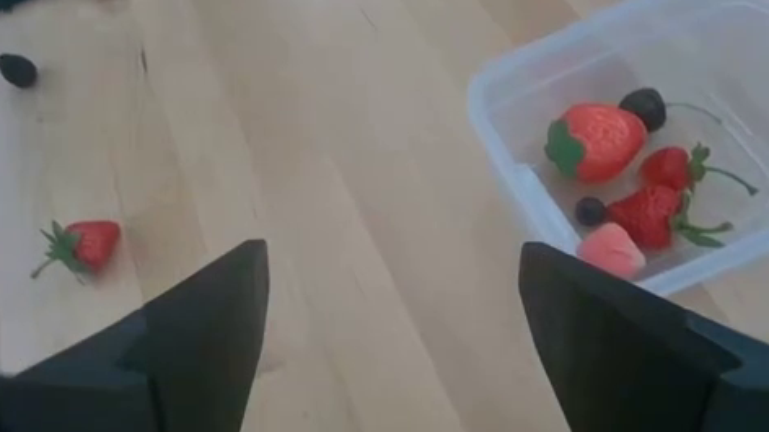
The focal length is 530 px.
**Question:** How far should I advance the hand so its fingertips are level with the tub at (x=747, y=101) in m?
**Answer:** 0.202 metres

**Question:** lateral offset of the tub at (x=747, y=101) from the gripper fingers in m?
**Answer:** right 0.216 metres

